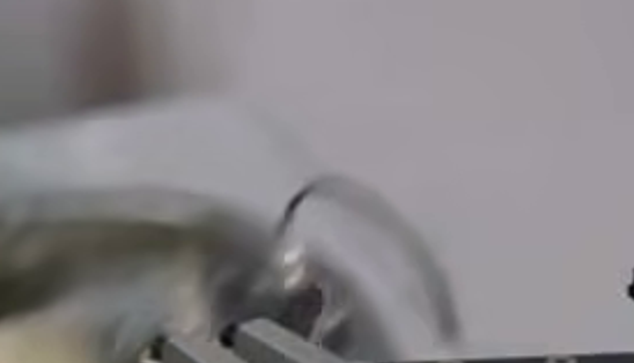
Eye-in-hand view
Q1. depth of the surface at (x=517, y=24)
(A) 13.8 centimeters
(B) 91.1 centimeters
(C) 48.5 centimeters
(D) 25.8 centimeters
A1. C

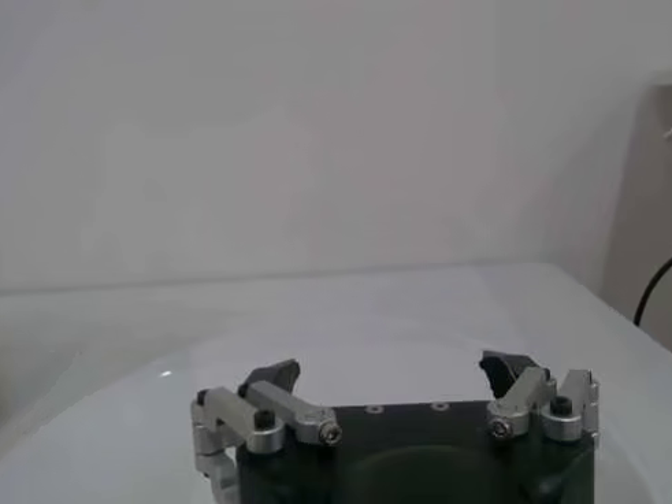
Q2. depth of the surface at (x=561, y=322)
(A) 20.1 centimeters
(B) 39.6 centimeters
A2. B

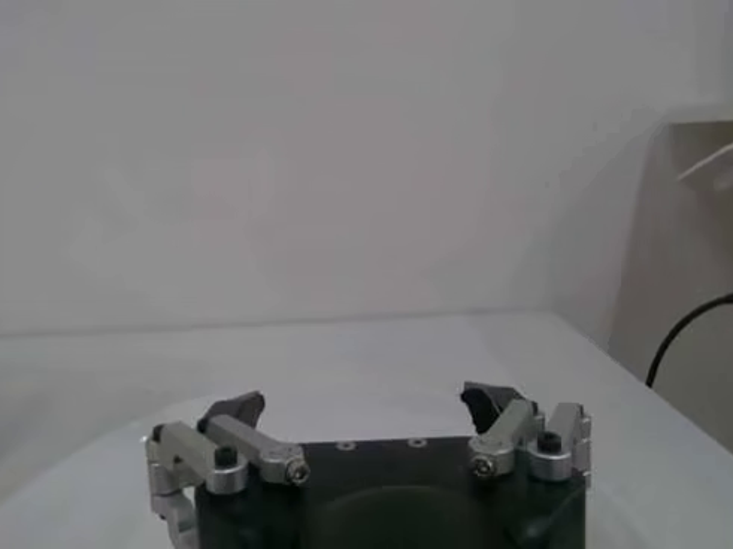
Q3. depth of the surface at (x=594, y=96)
(A) 112.2 centimeters
(B) 11.3 centimeters
(C) 52.2 centimeters
(D) 24.3 centimeters
A3. C

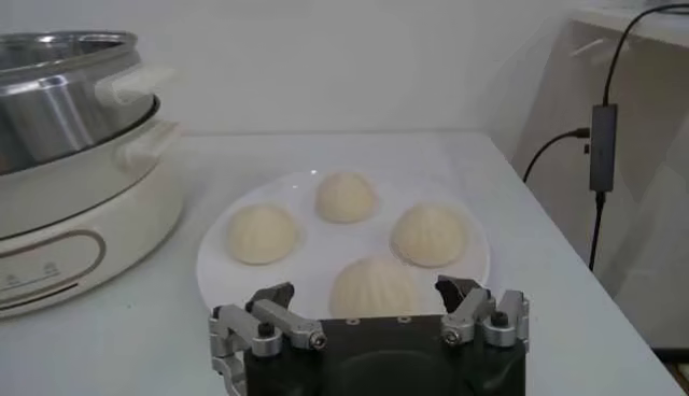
Q4. depth of the surface at (x=31, y=165)
(A) 29.7 centimeters
(B) 15.6 centimeters
A4. A

